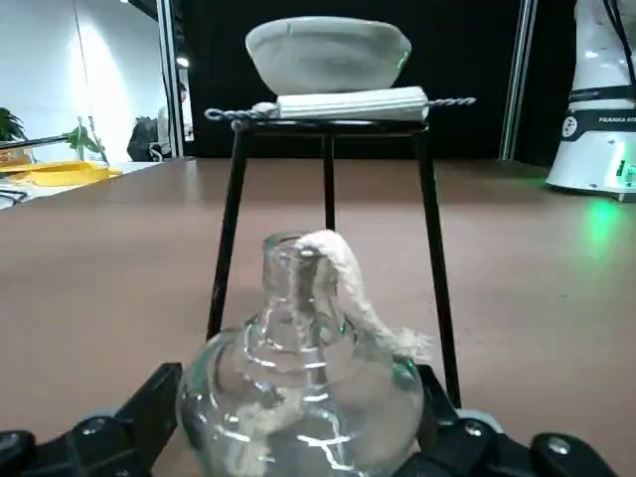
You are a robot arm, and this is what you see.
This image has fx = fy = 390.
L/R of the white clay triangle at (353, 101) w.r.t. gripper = right
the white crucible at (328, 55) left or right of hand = right
